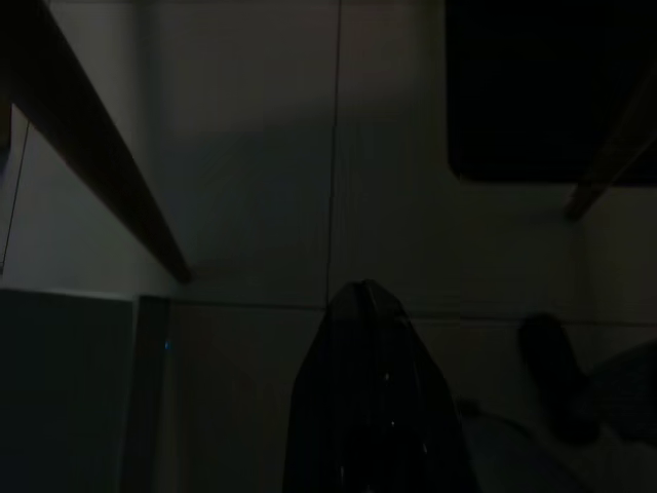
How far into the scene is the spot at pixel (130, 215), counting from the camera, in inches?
Somewhere near 16.4 in.

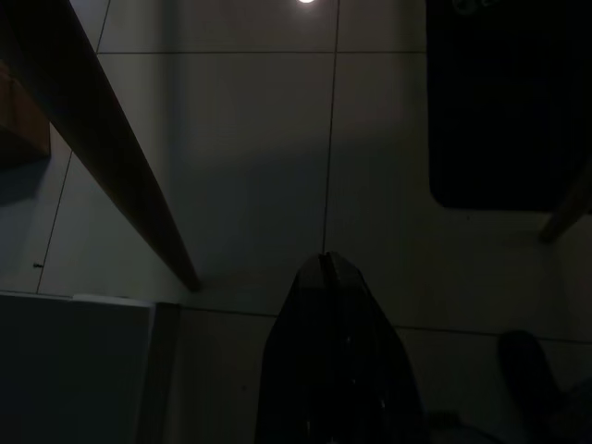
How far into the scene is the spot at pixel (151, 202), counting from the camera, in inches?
Somewhere near 14.3 in.

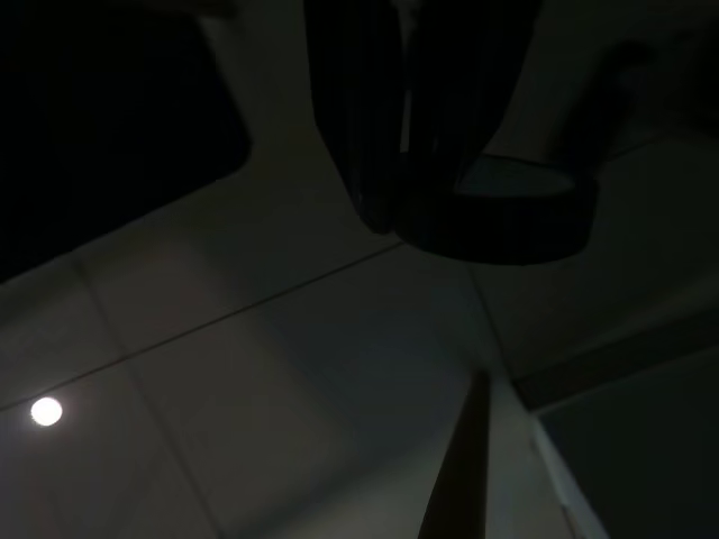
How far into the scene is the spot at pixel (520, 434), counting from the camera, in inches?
Somewhere near 27.6 in.

